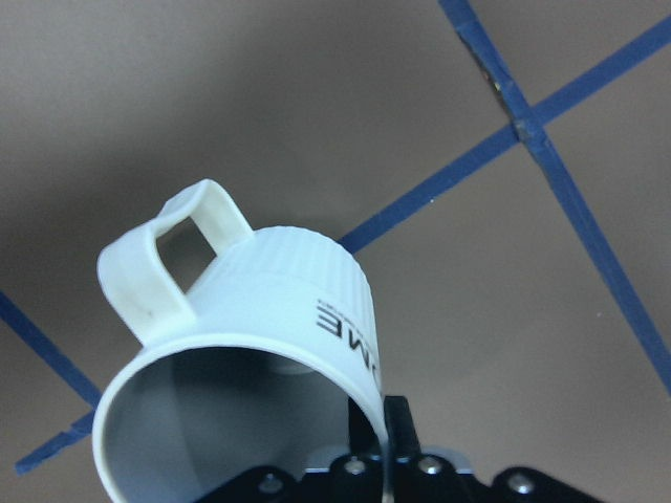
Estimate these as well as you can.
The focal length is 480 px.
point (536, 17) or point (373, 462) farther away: point (536, 17)
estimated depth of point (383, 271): 22.3 cm
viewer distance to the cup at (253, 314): 13.1 cm
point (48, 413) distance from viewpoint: 23.2 cm
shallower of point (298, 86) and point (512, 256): point (298, 86)
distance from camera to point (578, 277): 23.2 cm
